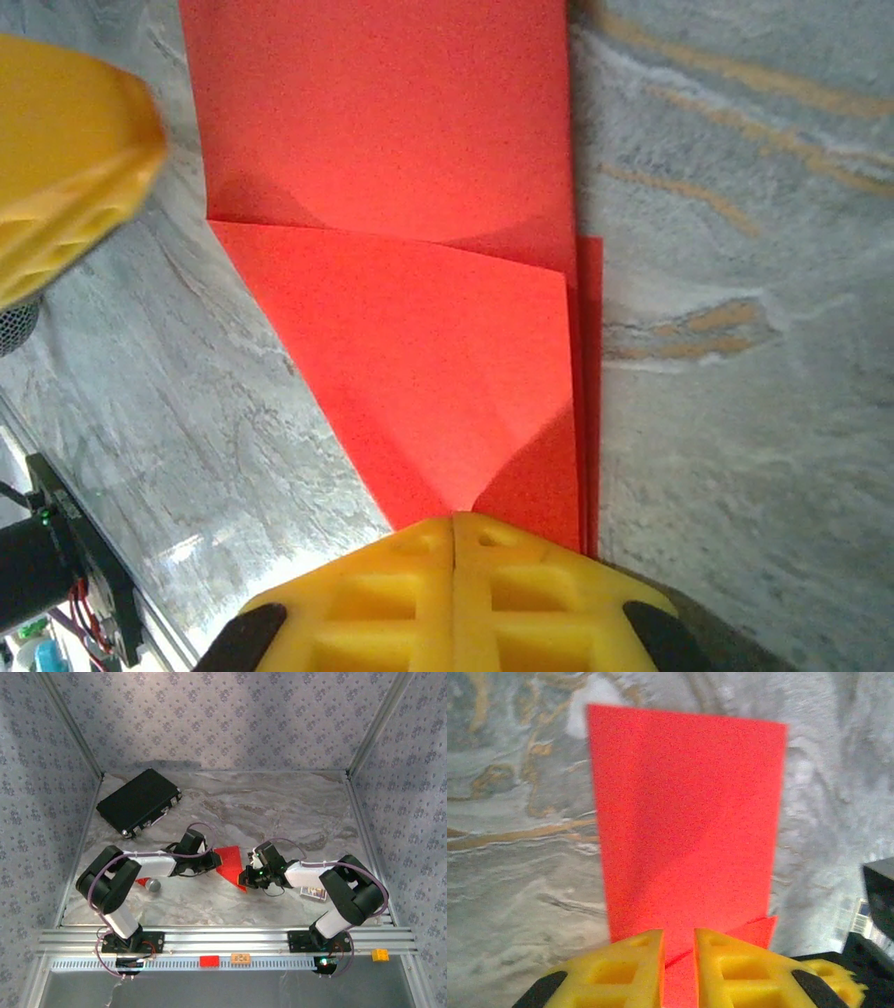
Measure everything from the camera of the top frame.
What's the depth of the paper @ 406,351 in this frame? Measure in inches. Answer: Looks like 3.6in.
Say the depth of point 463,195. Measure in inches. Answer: Close to 3.0in.
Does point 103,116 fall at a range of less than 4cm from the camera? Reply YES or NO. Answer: NO
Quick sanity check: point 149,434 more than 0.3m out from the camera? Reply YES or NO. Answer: NO
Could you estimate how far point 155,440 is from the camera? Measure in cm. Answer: 20.8cm.
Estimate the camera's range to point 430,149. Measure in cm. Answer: The depth is 7.7cm.
